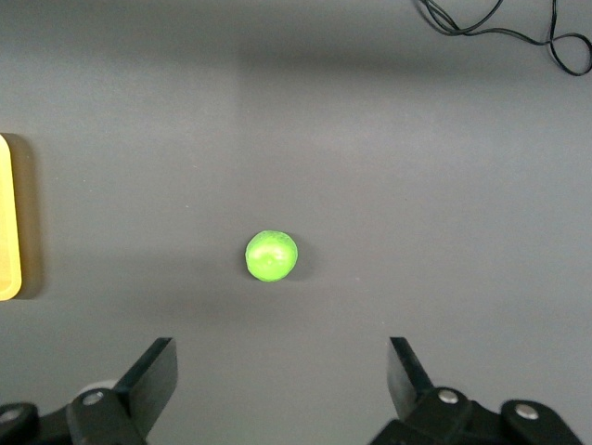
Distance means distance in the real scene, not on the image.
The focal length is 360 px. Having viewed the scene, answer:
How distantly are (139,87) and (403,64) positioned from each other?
39.4 centimetres

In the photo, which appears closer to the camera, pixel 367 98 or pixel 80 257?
pixel 367 98

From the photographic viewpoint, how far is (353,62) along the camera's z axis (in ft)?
1.73

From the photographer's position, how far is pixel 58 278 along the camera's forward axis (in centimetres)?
58.3

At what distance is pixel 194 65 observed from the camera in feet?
1.74

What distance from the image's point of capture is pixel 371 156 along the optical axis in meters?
0.55

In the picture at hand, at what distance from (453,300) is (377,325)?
12.9 centimetres

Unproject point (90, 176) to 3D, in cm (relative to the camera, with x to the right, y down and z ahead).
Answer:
(-32.0, -7.1, 55.7)

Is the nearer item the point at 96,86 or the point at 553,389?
the point at 96,86

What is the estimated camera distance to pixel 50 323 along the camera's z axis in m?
0.59

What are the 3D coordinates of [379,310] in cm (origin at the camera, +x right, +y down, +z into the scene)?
(13.5, 14.4, 58.2)

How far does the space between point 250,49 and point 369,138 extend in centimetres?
22.0

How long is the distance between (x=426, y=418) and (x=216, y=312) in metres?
0.53

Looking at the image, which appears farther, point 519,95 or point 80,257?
point 80,257

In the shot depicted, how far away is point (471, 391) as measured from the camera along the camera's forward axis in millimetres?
601

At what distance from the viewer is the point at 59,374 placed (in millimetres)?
608

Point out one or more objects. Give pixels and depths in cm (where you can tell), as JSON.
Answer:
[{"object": "apple", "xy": [271, 255], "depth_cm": 49.5}, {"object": "loose black cable", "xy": [519, 32]}]

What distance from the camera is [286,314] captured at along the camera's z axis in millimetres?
586
